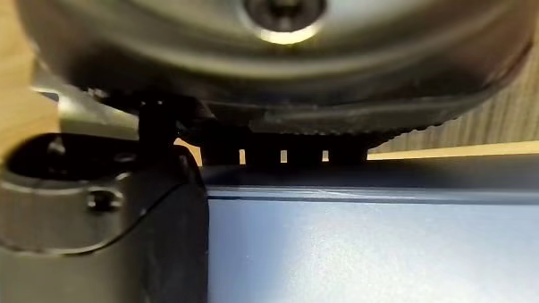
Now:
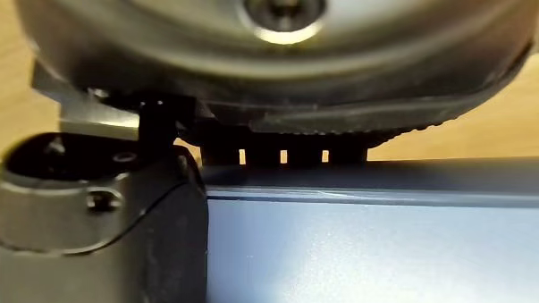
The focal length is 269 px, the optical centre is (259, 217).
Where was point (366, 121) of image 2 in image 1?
on the gripper
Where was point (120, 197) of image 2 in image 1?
on the gripper
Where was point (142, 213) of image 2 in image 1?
on the gripper
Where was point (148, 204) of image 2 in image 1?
on the gripper
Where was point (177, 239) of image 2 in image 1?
on the gripper
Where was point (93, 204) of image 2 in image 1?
on the gripper
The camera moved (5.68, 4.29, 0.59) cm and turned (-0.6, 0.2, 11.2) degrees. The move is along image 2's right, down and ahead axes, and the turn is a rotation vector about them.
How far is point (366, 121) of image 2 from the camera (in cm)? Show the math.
Same point in image 1: it moves with the camera, so can't triangulate
Depth ~ 6.1 cm
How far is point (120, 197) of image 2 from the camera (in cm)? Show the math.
Same point in image 1: it moves with the camera, so can't triangulate
Depth ~ 4.8 cm
